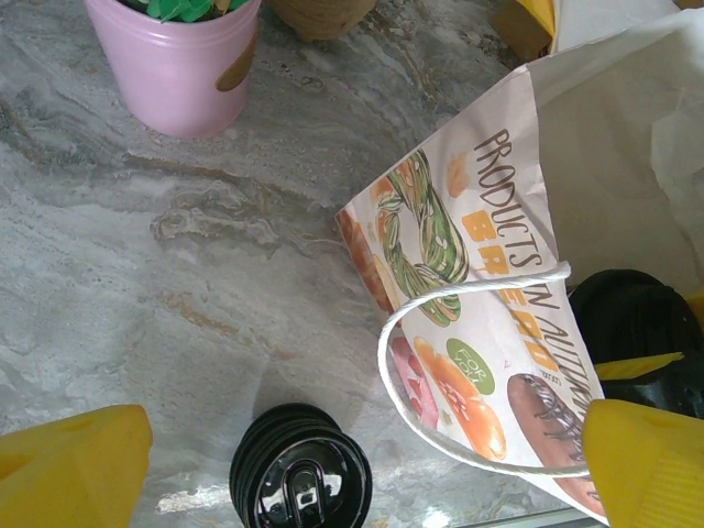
What distance along the pointing axis separates the jaws from the handle seen at 561,272? I need it in inches.
2
The handle seen at 561,272 is on the left or the right of the end effector?
right
